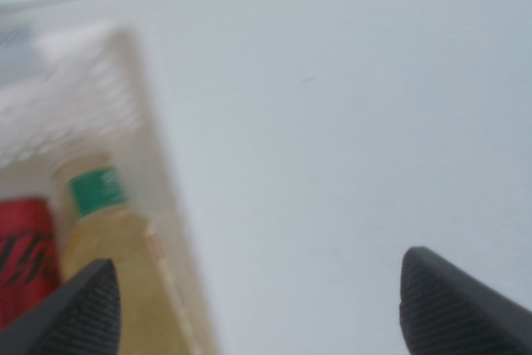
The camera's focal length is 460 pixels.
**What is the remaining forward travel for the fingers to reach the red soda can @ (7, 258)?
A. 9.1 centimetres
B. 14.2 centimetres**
B.

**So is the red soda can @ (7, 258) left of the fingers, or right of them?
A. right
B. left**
B.

